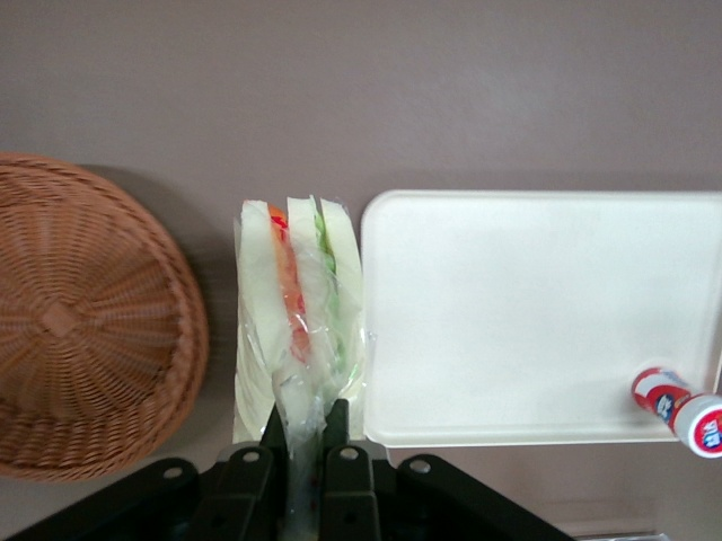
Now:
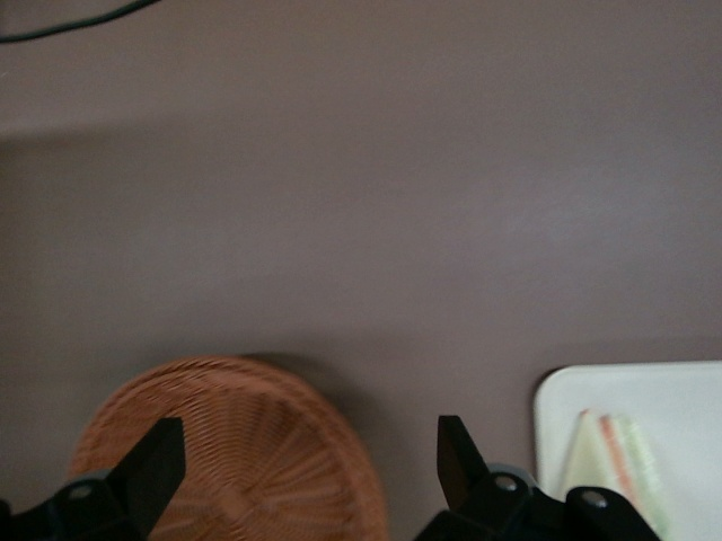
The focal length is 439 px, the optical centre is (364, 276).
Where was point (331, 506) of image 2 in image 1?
[162, 320]
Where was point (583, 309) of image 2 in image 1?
[419, 143]
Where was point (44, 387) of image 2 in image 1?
out of view
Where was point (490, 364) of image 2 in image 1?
[326, 191]
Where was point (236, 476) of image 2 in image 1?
[61, 290]
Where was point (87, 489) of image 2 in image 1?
on the gripper
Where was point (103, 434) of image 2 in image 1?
out of view
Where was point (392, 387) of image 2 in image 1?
[228, 208]
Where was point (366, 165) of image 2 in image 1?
out of view
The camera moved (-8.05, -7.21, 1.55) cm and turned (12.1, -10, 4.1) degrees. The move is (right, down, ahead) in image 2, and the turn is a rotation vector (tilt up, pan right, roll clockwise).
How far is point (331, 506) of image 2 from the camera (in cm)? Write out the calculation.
In image 1: (162, 320)
Lens distortion: small
Without the rotation = (162, 320) rotated by (-12.1, 10, -4.1) degrees = (249, 423)
Parallax in y = 423 - 506 = -83 px
Pixels from centre = 423 - 276 = 147 px
Depth = (focal length * move down - pixels from centre * move ahead) / parallax = (439 * (-7.21) - 147 * 1.55) / (-83) = (-3165.19 - 227.85) / (-83) = -3393.04 / (-83) = 40.9 cm
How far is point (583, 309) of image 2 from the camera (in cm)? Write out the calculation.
In image 1: (419, 143)
Lens distortion: small
Without the rotation = (419, 143) rotated by (-12.1, 10, -4.1) degrees = (489, 230)
Parallax in x = 489 - 583 = -94 px
Pixels from centre = 489 - 364 = 125 px
Depth = (focal length * move right - pixels from centre * move ahead) / parallax = (439 * (-8.05) - 125 * 1.55) / (-94) = (-3533.95 - 193.75) / (-94) = -3727.7 / (-94) = 39.7 cm
